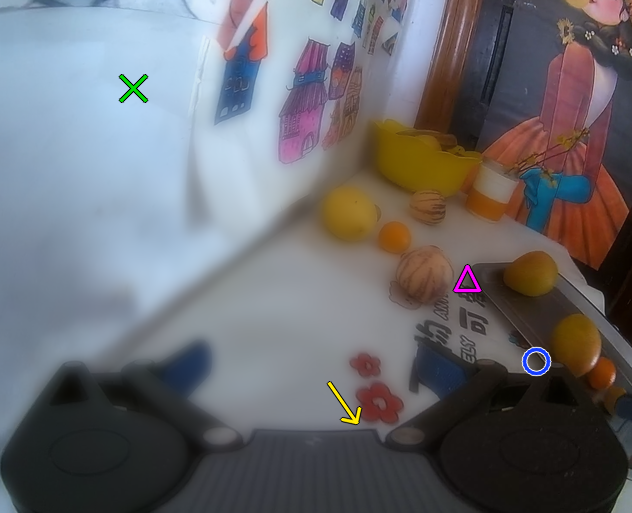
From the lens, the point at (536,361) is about 23.3 cm away.
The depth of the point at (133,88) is 10.7 cm.
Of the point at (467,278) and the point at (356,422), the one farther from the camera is the point at (467,278).
